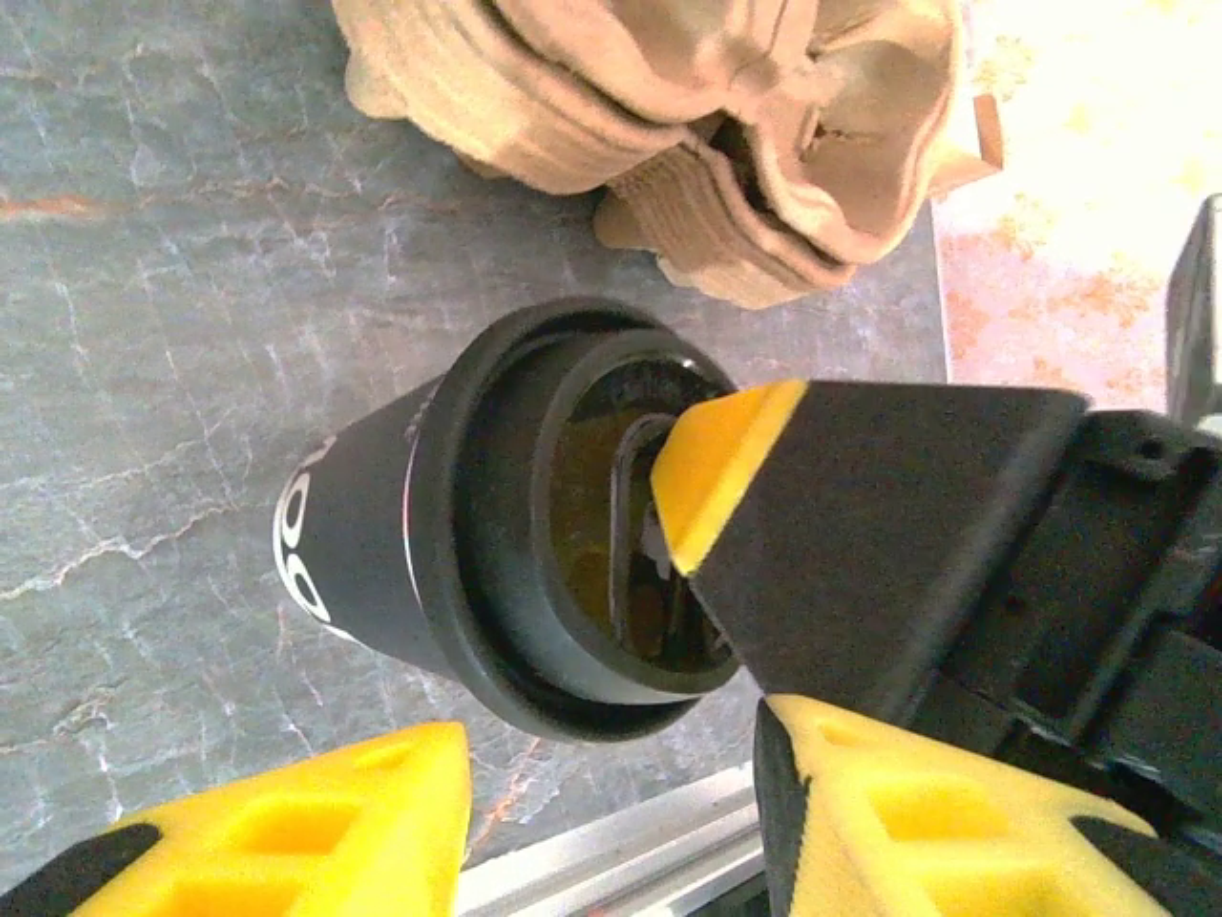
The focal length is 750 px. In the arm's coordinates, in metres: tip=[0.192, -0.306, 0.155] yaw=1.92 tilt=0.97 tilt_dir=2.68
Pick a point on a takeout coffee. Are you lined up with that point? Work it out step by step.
Takeout coffee: at (573, 516)
Spot straight below the gripper: (209, 657)
Gap right in the image ≈ 0.023 m
Gap up in the image ≈ 0.030 m
Image right, in the arm's axes = (cos(yaw), sin(yaw)) = (cos(1.92), sin(1.92)) = (-0.342, 0.940)
Image up, in the arm's axes = (-sin(yaw), cos(yaw)) = (-0.940, -0.342)
Move = gap right × image right + gap up × image up = 0.023 × (-0.342, 0.940) + 0.030 × (-0.940, -0.342) = (-0.036, 0.011) m
New position = tip + move = (0.192, -0.306) + (-0.036, 0.011) = (0.156, -0.295) m
Length of the move = √((-0.036)² + 0.011²) = 0.038 m
Lined up (within 0.02 m)? 0.038 ≥ 0.02, so no
